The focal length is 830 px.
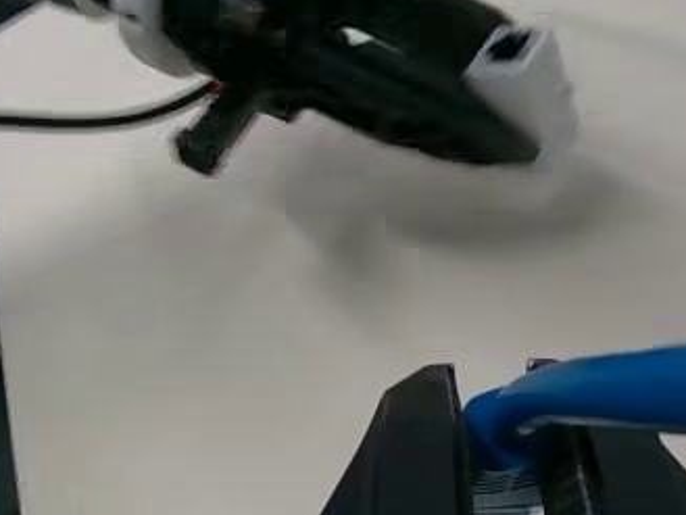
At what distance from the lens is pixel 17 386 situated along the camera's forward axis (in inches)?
12.92

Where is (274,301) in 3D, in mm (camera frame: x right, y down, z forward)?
(-23, 16, 292)

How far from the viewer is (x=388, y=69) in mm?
216

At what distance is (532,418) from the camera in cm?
7.4

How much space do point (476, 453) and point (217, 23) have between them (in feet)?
0.556

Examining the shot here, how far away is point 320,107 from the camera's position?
0.771 ft

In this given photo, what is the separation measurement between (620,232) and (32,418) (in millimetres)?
222

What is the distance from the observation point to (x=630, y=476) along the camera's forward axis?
69 millimetres

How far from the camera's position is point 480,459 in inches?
3.32

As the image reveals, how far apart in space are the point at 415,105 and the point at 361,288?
0.078 metres

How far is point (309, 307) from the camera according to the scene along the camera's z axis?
28.0cm

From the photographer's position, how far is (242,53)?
8.96 inches

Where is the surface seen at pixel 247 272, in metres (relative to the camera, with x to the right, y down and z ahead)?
(-0.035, 0.006, 0.309)

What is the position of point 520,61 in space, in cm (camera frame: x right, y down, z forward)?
(4.6, -5.0, 21.2)

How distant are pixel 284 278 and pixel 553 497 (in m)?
0.224

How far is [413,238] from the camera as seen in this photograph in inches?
10.97
